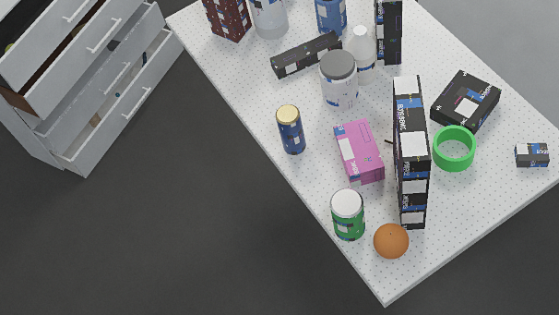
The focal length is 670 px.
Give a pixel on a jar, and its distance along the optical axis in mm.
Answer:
(338,79), 1462 mm

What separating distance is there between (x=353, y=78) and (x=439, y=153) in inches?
9.89

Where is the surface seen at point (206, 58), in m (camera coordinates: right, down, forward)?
(-0.187, -0.252, 1.708)

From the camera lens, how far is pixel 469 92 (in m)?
1.486

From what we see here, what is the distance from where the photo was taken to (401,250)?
1.321 metres

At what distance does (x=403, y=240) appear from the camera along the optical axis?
4.332 feet

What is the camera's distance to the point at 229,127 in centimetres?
254.9

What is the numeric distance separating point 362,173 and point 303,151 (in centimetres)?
17.1

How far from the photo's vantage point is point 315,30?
5.593 feet

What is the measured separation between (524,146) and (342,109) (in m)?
0.413

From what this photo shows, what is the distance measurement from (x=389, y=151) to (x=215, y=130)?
1167 mm

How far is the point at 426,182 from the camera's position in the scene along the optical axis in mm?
1213

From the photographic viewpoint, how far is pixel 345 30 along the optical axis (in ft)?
5.507

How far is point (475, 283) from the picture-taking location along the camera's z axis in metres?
2.107

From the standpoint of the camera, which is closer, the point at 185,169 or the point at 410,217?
the point at 410,217

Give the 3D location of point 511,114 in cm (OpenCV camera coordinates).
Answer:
(52.7, -9.8, 149.7)

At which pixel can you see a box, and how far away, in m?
(359,152), 1.438 m
